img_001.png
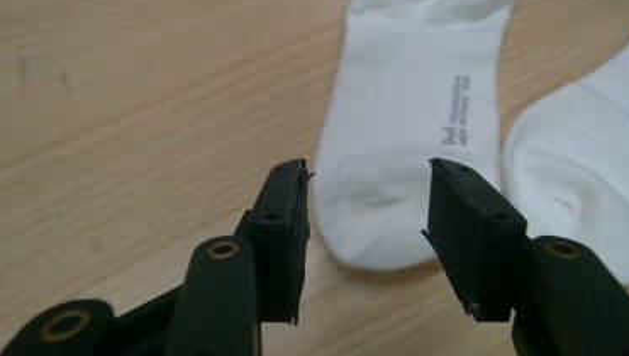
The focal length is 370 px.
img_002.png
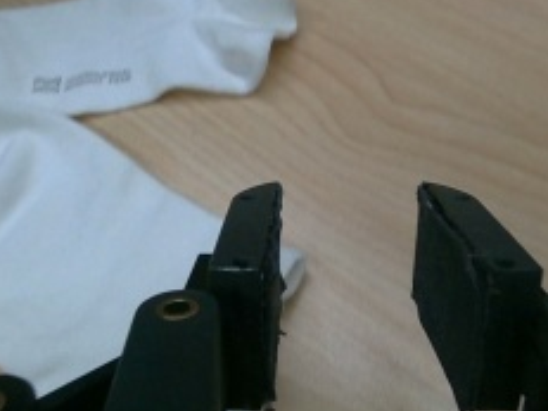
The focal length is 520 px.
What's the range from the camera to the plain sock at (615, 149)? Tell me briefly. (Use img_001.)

Estimated at 16.1 cm.

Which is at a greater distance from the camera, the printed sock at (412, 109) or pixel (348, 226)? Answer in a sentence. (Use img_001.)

That's the printed sock at (412, 109).

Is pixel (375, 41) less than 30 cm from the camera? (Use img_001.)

yes

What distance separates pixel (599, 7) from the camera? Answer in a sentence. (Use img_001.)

It's about 19.6 cm away.

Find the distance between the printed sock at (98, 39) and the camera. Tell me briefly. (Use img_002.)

About 24.2 cm.

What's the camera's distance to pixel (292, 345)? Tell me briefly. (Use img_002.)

Around 15.9 cm.

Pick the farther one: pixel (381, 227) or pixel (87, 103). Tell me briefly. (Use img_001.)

Farther: pixel (87, 103)

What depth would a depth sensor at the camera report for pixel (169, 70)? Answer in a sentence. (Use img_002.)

The camera is 22.3 cm from pixel (169, 70).

